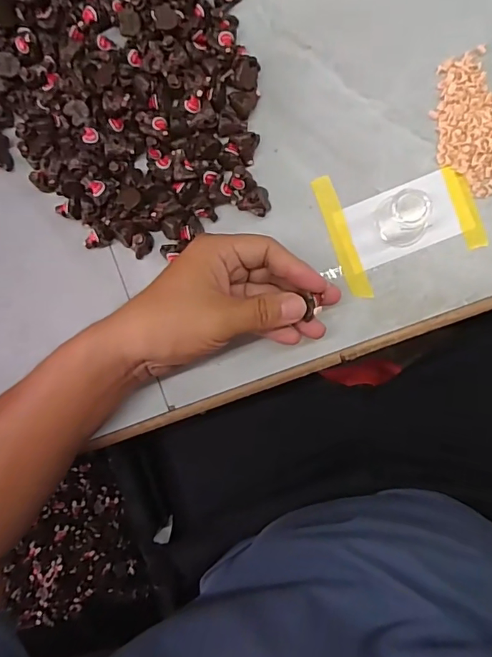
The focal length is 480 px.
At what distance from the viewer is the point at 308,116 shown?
37.0 centimetres

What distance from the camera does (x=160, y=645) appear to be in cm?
33.8

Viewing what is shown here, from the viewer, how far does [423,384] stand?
1.755 ft

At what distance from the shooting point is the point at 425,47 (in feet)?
1.162

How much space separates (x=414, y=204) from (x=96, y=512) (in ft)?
1.812

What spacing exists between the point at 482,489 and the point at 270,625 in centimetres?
28.9

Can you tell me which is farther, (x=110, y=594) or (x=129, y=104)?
(x=110, y=594)

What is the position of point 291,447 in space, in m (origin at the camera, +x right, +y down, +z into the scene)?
(0.052, 0.137, 0.551)

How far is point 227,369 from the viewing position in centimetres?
37.7

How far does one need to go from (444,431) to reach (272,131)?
1.189ft

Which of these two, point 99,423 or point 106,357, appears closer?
point 106,357

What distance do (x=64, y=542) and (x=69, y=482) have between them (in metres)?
0.074

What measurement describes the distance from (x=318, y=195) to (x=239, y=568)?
1.096 feet

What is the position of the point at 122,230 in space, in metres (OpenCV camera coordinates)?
(-0.096, -0.076, 0.371)

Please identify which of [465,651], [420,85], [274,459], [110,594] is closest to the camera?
[465,651]

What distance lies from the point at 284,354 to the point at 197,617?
213 millimetres

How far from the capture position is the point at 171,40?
1.178 ft

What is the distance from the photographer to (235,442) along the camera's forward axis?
22.00 inches

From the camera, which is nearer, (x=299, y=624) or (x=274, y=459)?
(x=299, y=624)

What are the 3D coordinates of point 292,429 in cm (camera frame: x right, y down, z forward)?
(5.4, 11.6, 55.4)

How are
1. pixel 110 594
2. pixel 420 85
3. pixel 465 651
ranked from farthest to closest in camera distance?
pixel 110 594
pixel 420 85
pixel 465 651

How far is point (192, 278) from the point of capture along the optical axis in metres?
0.307

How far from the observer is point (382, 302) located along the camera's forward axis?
361mm
